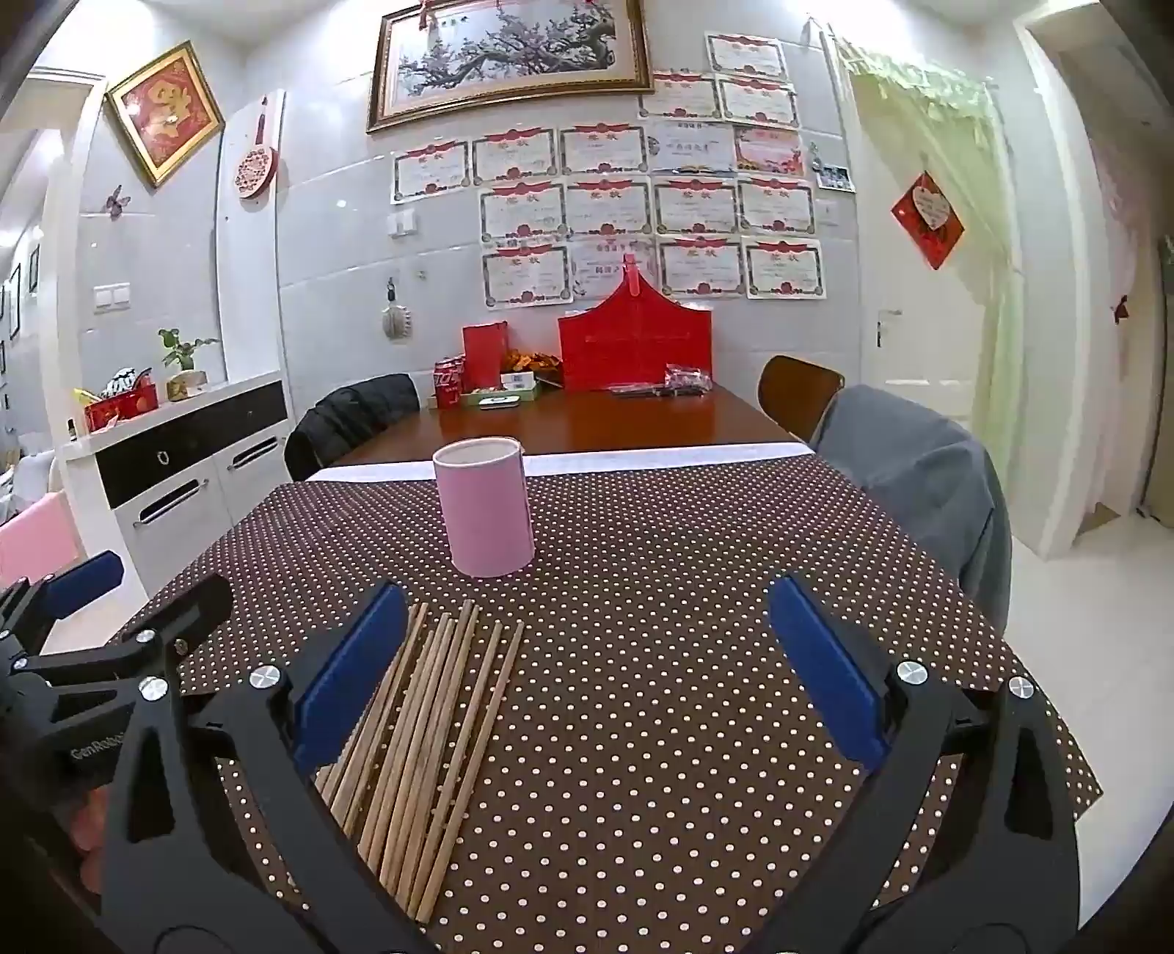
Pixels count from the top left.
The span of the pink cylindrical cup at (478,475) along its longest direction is 13.3cm.
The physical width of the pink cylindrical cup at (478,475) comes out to 7.8cm.
